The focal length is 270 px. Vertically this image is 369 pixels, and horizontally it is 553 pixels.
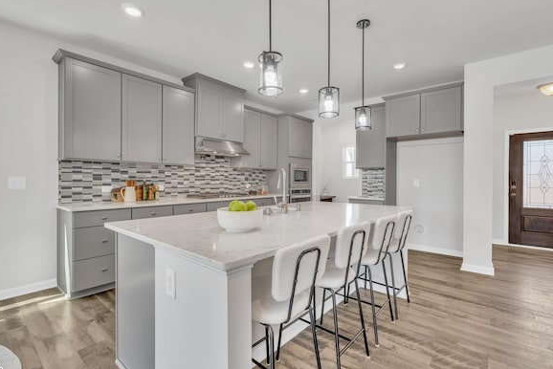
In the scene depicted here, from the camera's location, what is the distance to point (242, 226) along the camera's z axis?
1.45m

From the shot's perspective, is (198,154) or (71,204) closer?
(71,204)

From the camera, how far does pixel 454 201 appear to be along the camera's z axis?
422cm

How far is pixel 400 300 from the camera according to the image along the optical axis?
8.58 feet

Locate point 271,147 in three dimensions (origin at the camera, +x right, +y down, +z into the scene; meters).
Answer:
(-0.10, -0.69, 5.07)

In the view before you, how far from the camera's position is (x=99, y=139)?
2947 millimetres

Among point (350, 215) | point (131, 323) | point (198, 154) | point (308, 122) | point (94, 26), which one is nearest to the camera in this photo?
point (131, 323)

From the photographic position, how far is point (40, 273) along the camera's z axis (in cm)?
283

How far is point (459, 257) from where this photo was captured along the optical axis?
409 centimetres

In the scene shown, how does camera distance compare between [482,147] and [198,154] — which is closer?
[482,147]

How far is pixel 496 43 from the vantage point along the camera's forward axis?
292cm

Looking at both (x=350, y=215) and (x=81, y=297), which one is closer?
(x=350, y=215)

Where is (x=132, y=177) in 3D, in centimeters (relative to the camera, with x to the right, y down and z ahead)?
(-183, -9, 348)

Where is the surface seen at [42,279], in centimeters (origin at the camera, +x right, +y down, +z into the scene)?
(-244, 99, 284)

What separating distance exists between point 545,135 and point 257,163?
4.77 meters

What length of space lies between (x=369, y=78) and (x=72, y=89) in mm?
3648

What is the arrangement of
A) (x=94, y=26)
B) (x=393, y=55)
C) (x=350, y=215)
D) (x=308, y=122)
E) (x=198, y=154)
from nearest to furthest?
(x=350, y=215) < (x=94, y=26) < (x=393, y=55) < (x=198, y=154) < (x=308, y=122)

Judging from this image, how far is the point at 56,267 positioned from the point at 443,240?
5.23m

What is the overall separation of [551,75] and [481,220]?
177cm

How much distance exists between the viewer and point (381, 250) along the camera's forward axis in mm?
2036

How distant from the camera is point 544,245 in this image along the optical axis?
4469 millimetres

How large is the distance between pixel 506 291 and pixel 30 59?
5.46 meters

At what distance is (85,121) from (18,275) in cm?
167
